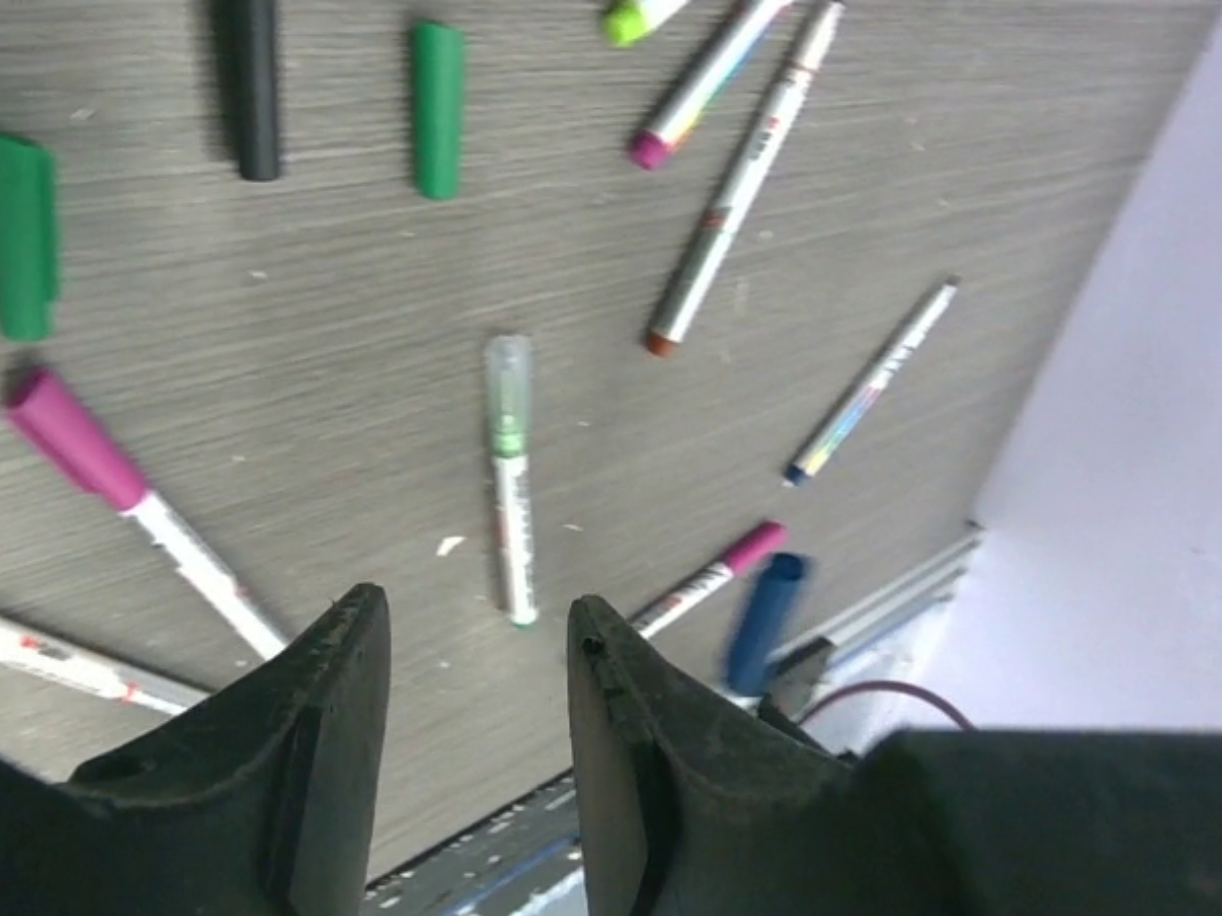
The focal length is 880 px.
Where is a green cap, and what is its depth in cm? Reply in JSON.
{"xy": [13, 163], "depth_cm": 16.6}
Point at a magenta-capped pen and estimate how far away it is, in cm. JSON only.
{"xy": [49, 416], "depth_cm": 19.6}
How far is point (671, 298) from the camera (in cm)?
32.0
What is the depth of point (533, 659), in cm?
39.8
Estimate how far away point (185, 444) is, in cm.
23.3
